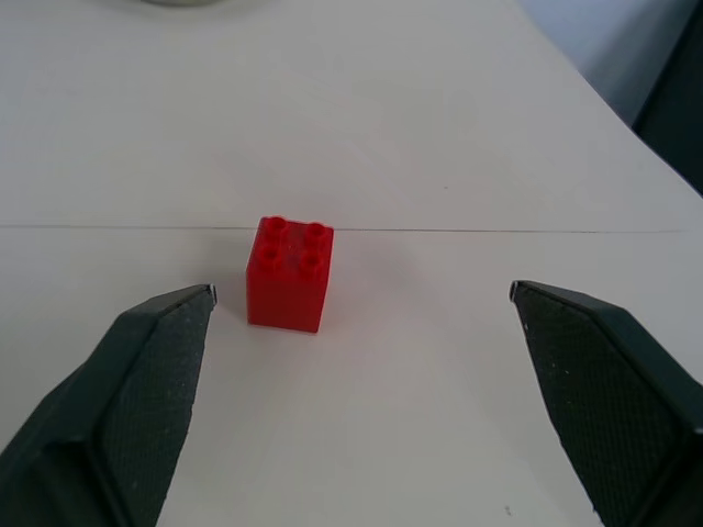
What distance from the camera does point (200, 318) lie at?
9.1 centimetres

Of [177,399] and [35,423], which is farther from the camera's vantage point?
[177,399]

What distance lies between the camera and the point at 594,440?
0.233 feet

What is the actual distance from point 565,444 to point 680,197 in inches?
11.74

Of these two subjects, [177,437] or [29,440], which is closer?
[29,440]

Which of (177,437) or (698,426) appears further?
(177,437)

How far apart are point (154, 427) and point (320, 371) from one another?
113mm

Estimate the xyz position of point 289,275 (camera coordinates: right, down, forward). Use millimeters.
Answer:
(-21, 5, 167)

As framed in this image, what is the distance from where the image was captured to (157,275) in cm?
20.2

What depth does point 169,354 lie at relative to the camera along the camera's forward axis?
0.249 feet

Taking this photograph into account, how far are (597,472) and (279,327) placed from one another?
14.0cm

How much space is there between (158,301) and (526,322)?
3.07 inches

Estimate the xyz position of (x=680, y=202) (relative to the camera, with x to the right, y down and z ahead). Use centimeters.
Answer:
(22.9, -4.0, 29.1)

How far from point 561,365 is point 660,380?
2.1 cm

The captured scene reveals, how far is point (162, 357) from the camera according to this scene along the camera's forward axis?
7.3cm

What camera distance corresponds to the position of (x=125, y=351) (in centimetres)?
6.6

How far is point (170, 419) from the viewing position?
75 mm

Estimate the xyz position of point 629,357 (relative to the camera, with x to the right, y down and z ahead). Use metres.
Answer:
(0.043, 0.015, 0.065)

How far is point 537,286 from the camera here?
0.304 ft

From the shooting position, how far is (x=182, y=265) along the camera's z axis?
20.7cm
